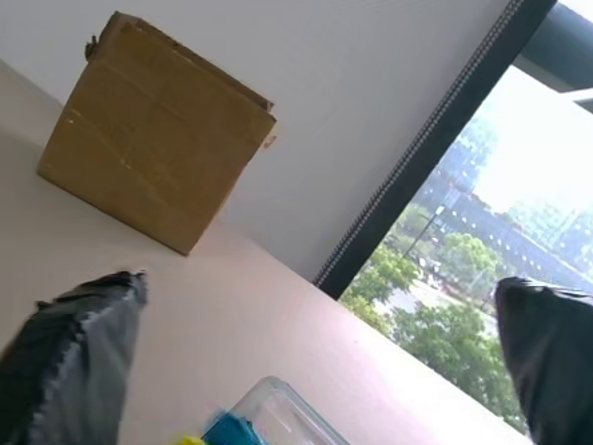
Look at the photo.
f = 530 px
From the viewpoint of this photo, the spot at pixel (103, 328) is 2.9 inches away.
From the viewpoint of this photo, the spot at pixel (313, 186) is 33.2 inches away.
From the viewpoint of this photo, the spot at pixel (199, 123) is 15.8 inches away.
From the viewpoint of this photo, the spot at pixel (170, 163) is 16.0 inches away.
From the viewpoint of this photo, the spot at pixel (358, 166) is 33.7 inches away.
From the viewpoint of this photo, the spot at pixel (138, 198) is 16.2 inches away.
